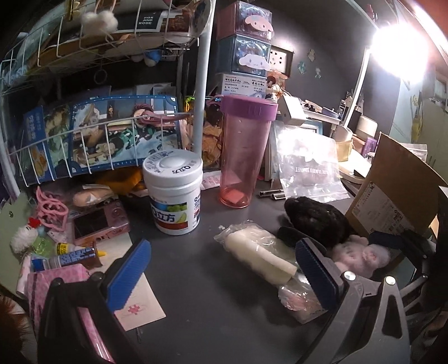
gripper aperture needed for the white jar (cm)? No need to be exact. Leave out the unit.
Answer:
6
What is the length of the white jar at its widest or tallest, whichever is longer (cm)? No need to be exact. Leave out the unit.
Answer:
11
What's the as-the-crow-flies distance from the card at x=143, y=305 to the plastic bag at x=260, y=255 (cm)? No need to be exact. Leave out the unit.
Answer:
14
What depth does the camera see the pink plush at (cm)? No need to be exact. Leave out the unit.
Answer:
13
